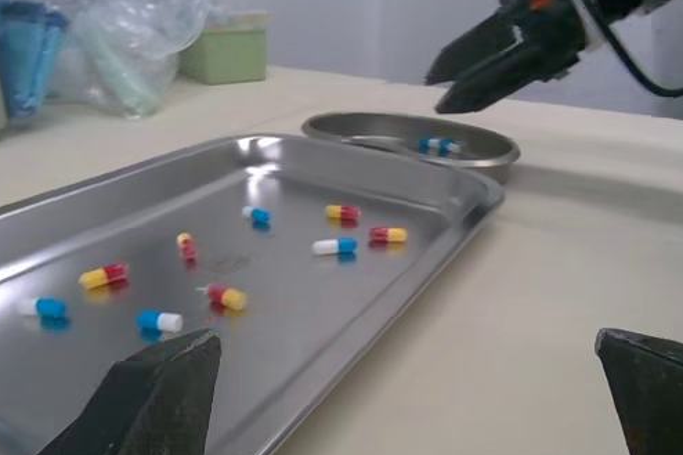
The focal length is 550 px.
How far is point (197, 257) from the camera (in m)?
0.283
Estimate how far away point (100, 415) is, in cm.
6.6
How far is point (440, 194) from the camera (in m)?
0.350
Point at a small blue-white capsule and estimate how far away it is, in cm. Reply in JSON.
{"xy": [42, 307], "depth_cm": 23.0}
